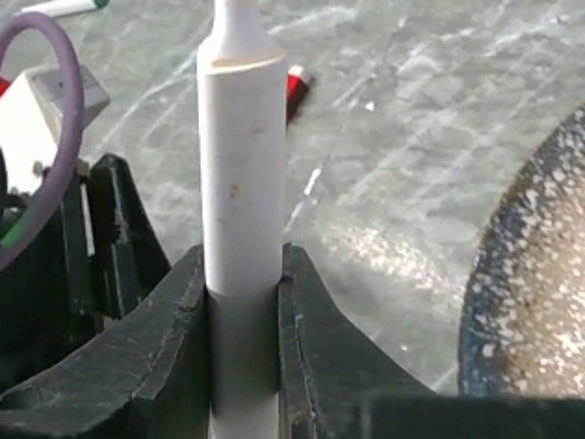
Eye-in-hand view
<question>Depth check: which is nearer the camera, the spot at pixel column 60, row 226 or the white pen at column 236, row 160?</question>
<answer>the white pen at column 236, row 160</answer>
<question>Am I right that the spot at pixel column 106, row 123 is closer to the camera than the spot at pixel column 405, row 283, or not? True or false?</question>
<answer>false</answer>
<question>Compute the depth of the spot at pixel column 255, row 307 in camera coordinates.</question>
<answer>12.2 cm</answer>
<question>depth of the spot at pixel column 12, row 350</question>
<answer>27.5 cm</answer>
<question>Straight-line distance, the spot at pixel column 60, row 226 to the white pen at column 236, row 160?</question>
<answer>19.3 cm</answer>
